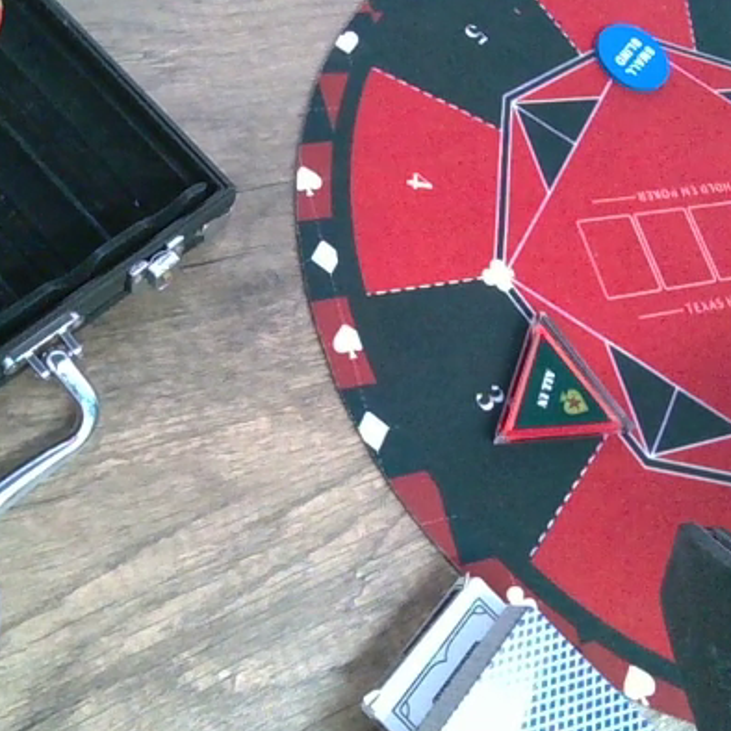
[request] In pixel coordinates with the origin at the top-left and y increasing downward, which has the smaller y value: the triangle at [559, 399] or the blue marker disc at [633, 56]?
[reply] The blue marker disc.
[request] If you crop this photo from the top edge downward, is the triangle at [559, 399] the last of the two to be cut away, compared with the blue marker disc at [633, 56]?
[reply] Yes.
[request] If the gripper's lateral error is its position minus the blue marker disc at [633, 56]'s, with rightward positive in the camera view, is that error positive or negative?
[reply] Negative.
